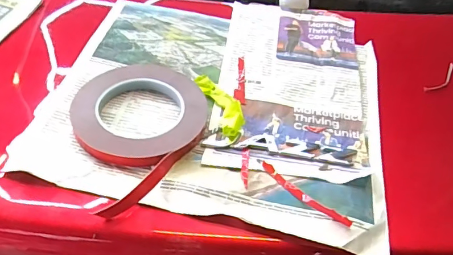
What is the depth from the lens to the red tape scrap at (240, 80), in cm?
45.1
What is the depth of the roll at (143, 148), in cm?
38.8
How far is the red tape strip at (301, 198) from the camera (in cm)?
35.1
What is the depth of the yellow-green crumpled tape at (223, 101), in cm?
41.4
